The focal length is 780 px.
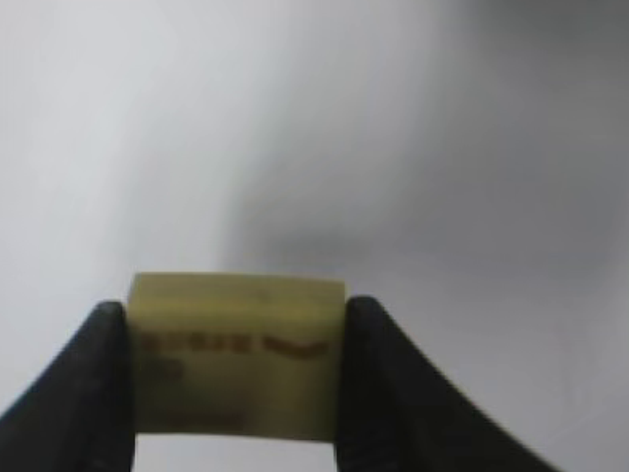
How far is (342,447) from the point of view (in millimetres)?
115

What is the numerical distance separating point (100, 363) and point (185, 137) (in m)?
0.073

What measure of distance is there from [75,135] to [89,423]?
87 mm

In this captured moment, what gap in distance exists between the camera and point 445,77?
157mm

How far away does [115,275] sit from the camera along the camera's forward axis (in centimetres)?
16.9

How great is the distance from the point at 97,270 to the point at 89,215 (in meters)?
0.013

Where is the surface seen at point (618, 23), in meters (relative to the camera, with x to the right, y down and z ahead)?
(0.058, -0.041, 0.155)

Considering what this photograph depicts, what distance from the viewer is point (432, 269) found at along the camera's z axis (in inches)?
6.74

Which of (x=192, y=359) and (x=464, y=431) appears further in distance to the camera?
(x=192, y=359)

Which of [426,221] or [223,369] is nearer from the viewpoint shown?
[223,369]

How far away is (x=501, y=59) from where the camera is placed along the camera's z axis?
0.513ft

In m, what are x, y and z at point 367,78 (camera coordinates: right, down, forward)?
(0.011, -0.032, 0.157)

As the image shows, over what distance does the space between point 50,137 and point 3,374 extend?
0.188ft

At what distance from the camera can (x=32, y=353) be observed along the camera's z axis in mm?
174

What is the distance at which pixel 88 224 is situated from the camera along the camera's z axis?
0.165 meters

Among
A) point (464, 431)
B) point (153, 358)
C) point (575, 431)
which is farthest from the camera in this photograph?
point (575, 431)

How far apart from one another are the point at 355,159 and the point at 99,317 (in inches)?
2.79

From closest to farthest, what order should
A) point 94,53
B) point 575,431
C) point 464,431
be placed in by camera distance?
point 464,431
point 94,53
point 575,431

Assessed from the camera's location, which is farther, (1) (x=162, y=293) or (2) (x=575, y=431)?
(2) (x=575, y=431)

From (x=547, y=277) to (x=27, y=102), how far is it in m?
0.115

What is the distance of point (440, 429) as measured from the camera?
8.5cm

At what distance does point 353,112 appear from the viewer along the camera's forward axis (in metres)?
0.159

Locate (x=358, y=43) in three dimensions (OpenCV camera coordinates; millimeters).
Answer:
(9, -38, 154)
